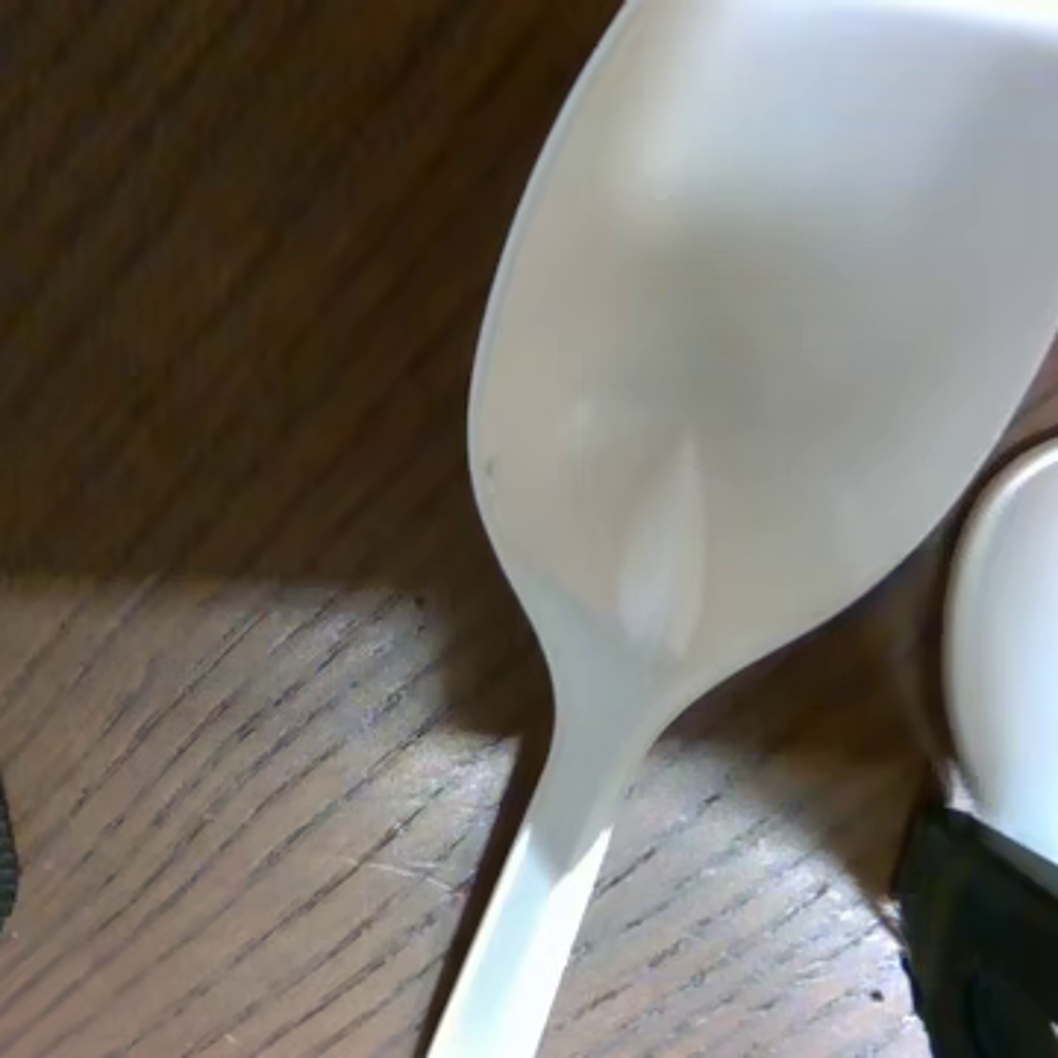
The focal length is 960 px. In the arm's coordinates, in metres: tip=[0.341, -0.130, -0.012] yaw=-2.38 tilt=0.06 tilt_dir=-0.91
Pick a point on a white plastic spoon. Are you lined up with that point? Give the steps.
White plastic spoon: at (818, 192)
Where the gripper would land: (444, 870)
Error right in the picture ≈ 0.027 m
Error up in the picture ≈ 0.064 m
Picture right, in the arm's axes = (cos(yaw), sin(yaw)) = (cos(-2.38), sin(-2.38)) = (-0.724, -0.690)
Picture up, in the arm's axes = (-sin(yaw), cos(yaw)) = (0.690, -0.724)
Move = error right × picture right + error up × picture up = 0.027 × (-0.724, -0.690) + 0.064 × (0.690, -0.724) = (0.025, -0.065) m
Target = tip + move = (0.341, -0.130) + (0.025, -0.065) = (0.366, -0.195) m
Length of the move = √(0.025² + (-0.065)²) = 0.070 m
Lined up (within 0.02 m)? 0.070 ≥ 0.02, so no
